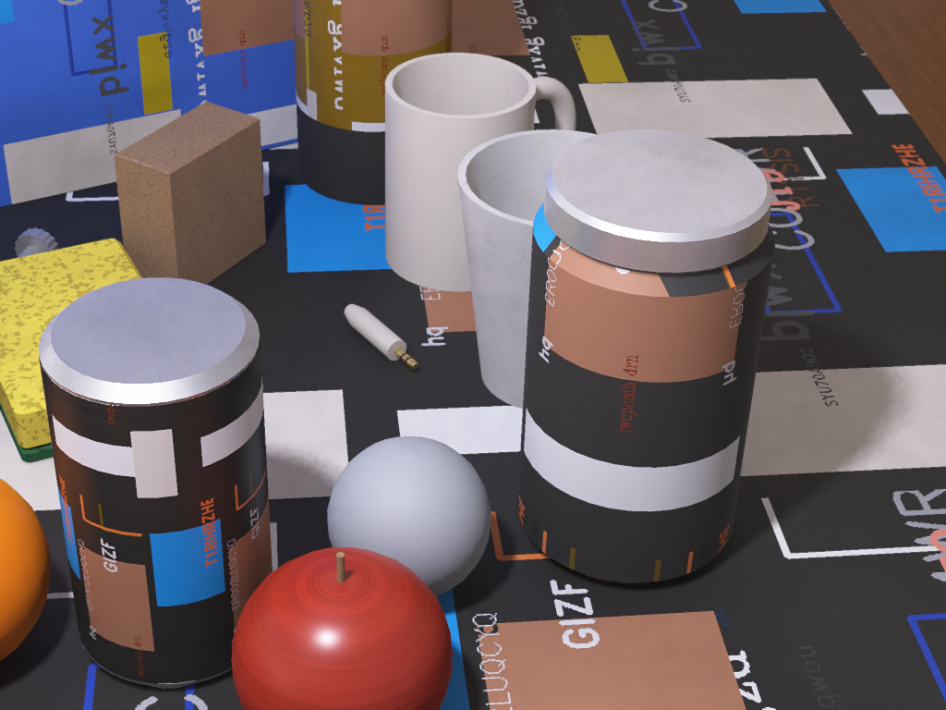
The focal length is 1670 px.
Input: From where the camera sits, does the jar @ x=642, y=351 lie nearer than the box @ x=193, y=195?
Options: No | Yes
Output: Yes
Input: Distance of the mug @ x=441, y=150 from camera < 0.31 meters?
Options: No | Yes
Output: No
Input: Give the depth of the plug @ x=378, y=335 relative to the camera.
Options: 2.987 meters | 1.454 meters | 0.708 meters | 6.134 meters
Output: 0.708 meters
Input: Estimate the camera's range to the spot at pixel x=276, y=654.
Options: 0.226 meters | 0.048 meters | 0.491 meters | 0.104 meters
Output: 0.491 meters
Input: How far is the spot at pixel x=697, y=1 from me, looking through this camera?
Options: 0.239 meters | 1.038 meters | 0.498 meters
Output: 1.038 meters
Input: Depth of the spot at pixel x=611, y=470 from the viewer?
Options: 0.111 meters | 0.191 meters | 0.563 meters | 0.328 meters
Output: 0.563 meters
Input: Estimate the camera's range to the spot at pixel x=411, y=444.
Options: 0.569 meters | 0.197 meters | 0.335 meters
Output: 0.569 meters
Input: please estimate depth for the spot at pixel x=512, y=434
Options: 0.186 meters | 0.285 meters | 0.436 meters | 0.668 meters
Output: 0.668 meters
